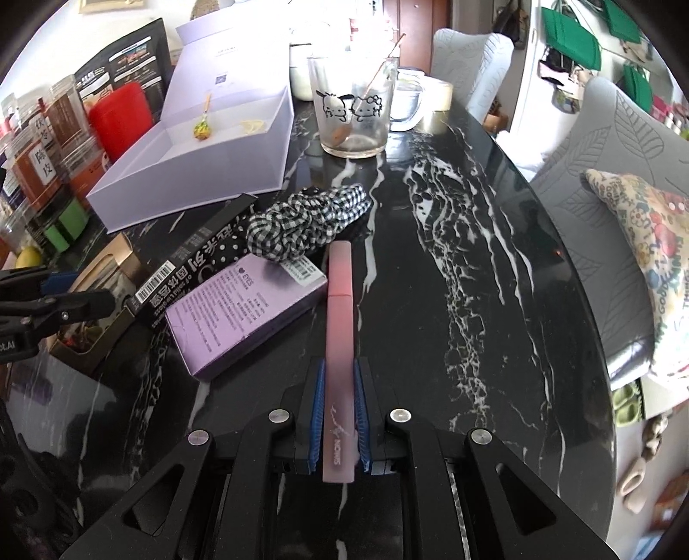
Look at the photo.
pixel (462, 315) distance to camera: 14 cm
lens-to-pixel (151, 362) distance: 13 cm
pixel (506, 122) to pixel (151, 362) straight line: 229 cm
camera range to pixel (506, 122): 139 cm
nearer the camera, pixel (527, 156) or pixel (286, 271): pixel (286, 271)
